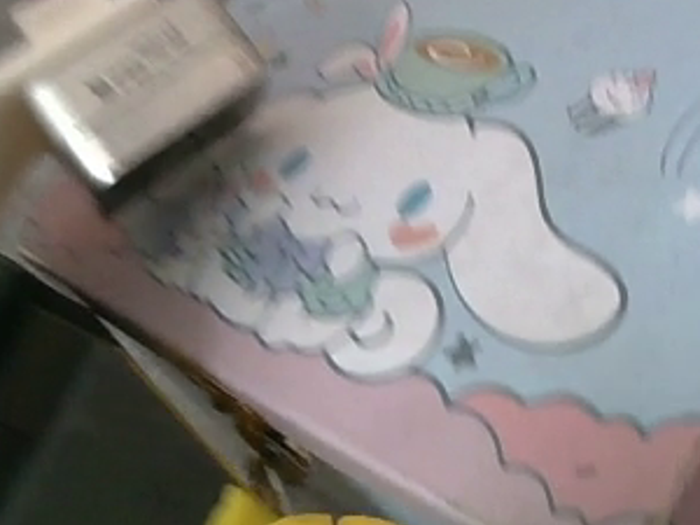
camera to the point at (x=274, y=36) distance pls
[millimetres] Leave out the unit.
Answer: 222
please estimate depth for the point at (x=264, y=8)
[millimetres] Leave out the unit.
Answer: 234
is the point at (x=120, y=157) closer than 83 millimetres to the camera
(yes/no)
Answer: No
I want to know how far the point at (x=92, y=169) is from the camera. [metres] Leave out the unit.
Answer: 0.165
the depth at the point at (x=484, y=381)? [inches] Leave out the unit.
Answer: 5.4
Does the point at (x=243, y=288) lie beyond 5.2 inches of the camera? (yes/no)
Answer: Yes
